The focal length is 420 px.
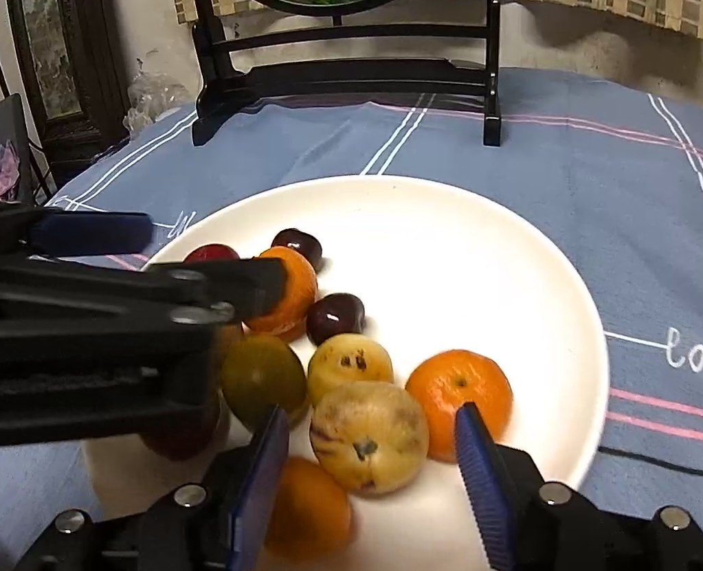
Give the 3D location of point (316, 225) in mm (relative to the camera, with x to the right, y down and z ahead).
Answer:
(-23, -40, 276)

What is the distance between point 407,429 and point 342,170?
0.265m

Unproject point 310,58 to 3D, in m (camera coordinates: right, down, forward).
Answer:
(-0.126, -0.662, 1.101)

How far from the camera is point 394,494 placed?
0.155m

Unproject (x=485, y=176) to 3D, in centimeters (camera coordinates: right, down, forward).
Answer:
(11.1, -9.2, 33.2)

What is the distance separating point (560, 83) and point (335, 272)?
449 millimetres

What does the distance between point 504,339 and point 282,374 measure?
10.9cm

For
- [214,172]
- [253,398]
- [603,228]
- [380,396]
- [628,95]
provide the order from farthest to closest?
[628,95] > [214,172] > [603,228] > [253,398] > [380,396]

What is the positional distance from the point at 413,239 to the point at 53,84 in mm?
1754

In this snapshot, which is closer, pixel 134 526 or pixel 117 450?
pixel 134 526

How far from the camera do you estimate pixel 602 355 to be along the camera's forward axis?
15.3cm

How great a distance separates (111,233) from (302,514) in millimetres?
133

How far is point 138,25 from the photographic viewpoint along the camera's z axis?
1184 millimetres

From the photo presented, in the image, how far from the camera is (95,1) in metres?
1.016

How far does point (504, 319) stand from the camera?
8.15 inches

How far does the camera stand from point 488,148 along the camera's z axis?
14.75 inches

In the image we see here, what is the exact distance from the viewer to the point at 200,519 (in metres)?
0.069

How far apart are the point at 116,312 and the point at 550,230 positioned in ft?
0.890

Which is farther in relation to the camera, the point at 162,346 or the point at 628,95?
the point at 628,95

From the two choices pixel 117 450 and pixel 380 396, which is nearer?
pixel 380 396

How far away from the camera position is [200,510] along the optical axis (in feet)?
0.229

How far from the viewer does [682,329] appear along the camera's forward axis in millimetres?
187

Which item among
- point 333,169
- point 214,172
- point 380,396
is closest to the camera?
point 380,396
